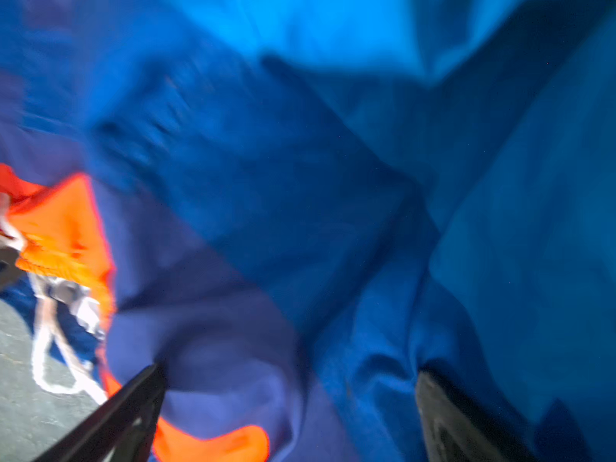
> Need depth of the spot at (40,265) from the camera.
roughly 7.0 in
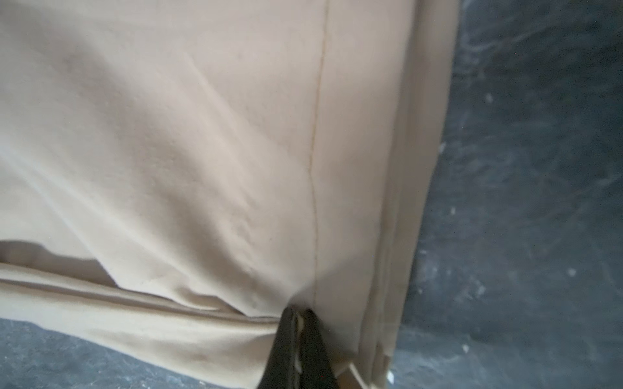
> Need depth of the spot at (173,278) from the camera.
roughly 4.0 in
